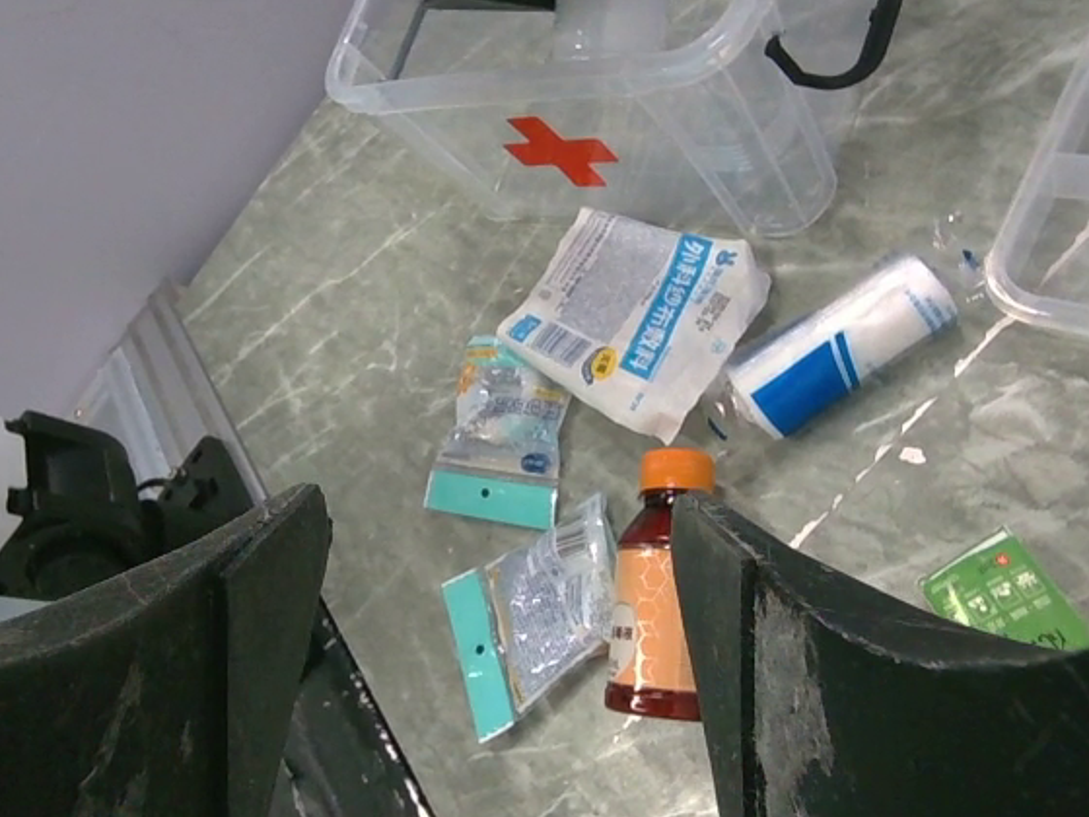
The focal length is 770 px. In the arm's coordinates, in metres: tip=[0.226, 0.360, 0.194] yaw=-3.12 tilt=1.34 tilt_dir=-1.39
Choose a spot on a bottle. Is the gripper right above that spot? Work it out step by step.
Bottle: at (650, 660)
Spot straight below the gripper: (793, 614)
Error right in the image ≈ -0.038 m
Error up in the image ≈ -0.018 m
Image right, in the arm's axes = (cos(yaw), sin(yaw)) = (cos(-3.12), sin(-3.12)) = (-1.000, -0.022)
Image up, in the arm's axes = (-sin(yaw), cos(yaw)) = (0.022, -1.000)
Move = error right * image right + error up * image up = -0.038 * (-1.000, -0.022) + (-0.018) * (0.022, -1.000) = (0.038, 0.019) m
New position = tip + move = (0.226, 0.360) + (0.038, 0.019) = (0.264, 0.379) m
Length of the move = sqrt(0.038^2 + 0.019^2) = 0.042 m
Lined up (within 0.02 m)? 0.042 >= 0.02, so no
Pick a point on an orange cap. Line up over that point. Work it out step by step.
Orange cap: at (683, 469)
Spot straight below the gripper: (793, 614)
Error right in the image ≈ -0.024 m
Error up in the image ≈ 0.052 m
Image right, in the arm's axes = (cos(yaw), sin(yaw)) = (cos(-3.12), sin(-3.12)) = (-1.000, -0.022)
Image up, in the arm's axes = (-sin(yaw), cos(yaw)) = (0.022, -1.000)
Move = error right * image right + error up * image up = -0.024 * (-1.000, -0.022) + 0.052 * (0.022, -1.000) = (0.025, -0.051) m
New position = tip + move = (0.226, 0.360) + (0.025, -0.051) = (0.251, 0.309) m
Length of the move = sqrt(0.025^2 + (-0.051)^2) = 0.057 m
Lined up to begin with (within 0.02 m)? 0.057 >= 0.02, so no
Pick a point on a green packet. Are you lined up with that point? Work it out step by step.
Green packet: at (994, 590)
Spot straight below the gripper: (793, 614)
Error right in the image ≈ 0.069 m
Error up in the image ≈ -0.001 m
Image right, in the arm's axes = (cos(yaw), sin(yaw)) = (cos(-3.12), sin(-3.12)) = (-1.000, -0.022)
Image up, in the arm's axes = (-sin(yaw), cos(yaw)) = (0.022, -1.000)
Move = error right * image right + error up * image up = 0.069 * (-1.000, -0.022) + (-0.001) * (0.022, -1.000) = (-0.069, -0.001) m
New position = tip + move = (0.226, 0.360) + (-0.069, -0.001) = (0.157, 0.359) m
Length of the move = sqrt((-0.069)^2 + (-0.001)^2) = 0.069 m
Lined up (within 0.02 m)? 0.069 >= 0.02, so no
